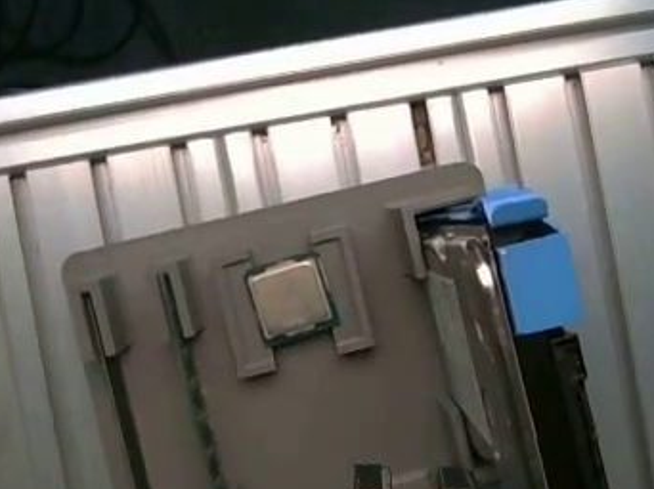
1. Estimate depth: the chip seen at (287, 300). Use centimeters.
Roughly 35.6 centimeters
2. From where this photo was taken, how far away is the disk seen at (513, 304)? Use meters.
Roughly 0.214 meters
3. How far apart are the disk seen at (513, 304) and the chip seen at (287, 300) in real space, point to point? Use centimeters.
Roughly 15.9 centimeters
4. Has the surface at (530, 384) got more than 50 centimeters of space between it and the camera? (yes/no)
No
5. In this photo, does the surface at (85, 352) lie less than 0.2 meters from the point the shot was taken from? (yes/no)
No
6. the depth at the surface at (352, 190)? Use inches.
Roughly 14.5 inches
